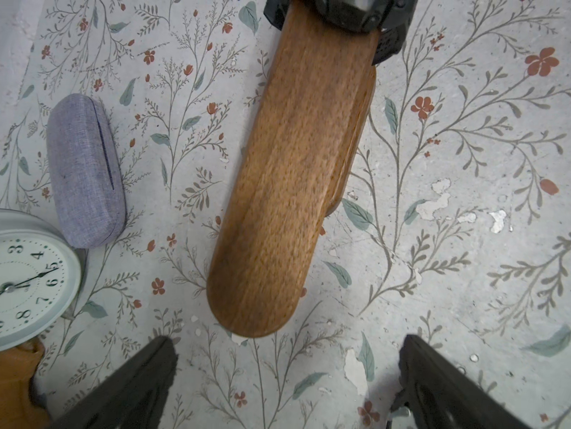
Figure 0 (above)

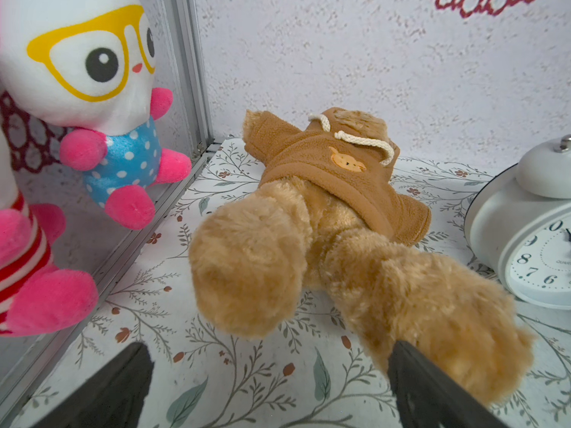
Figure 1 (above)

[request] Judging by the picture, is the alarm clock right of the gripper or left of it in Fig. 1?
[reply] right
